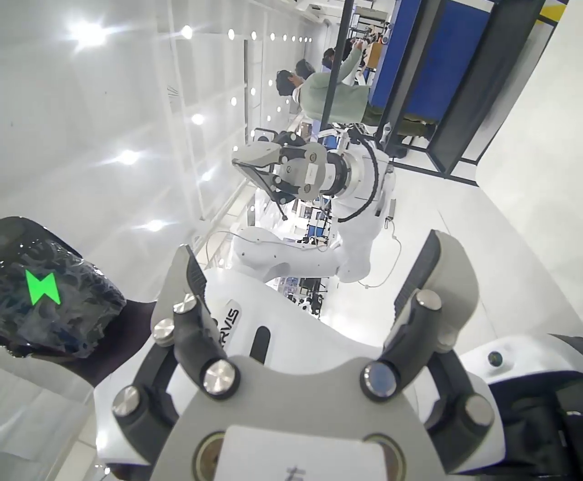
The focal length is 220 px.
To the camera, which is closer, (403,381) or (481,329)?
(403,381)

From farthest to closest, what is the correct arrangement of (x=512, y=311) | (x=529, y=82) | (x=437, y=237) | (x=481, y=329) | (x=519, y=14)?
1. (x=481, y=329)
2. (x=512, y=311)
3. (x=519, y=14)
4. (x=529, y=82)
5. (x=437, y=237)

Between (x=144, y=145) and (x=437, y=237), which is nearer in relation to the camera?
(x=437, y=237)

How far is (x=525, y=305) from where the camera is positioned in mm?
898

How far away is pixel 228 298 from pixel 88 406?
4.593 meters

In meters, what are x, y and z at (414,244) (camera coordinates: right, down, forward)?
(1.112, 0.157, 2.049)

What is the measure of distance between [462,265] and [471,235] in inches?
65.39

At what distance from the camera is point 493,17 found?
860 mm

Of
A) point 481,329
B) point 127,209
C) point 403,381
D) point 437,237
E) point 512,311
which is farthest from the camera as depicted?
point 127,209

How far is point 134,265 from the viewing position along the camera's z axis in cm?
354.3

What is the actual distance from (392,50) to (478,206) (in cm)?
111.9

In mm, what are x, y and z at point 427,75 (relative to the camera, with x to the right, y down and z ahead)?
(706, -829, 1147)

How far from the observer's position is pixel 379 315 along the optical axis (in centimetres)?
224.4

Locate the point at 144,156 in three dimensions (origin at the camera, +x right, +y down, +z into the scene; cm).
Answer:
(-248.5, -115.9, 337.0)

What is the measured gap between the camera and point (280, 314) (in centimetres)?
33.9

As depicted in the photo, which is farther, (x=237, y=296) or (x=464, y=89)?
(x=464, y=89)

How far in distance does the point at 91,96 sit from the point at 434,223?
4248 millimetres

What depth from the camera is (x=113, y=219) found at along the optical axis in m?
3.117

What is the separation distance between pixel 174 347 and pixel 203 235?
5223 mm

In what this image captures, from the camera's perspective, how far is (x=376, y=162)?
32.4cm

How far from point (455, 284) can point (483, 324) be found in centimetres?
145.0

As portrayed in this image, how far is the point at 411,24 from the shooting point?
1175mm

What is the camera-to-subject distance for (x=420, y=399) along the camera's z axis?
1.078ft
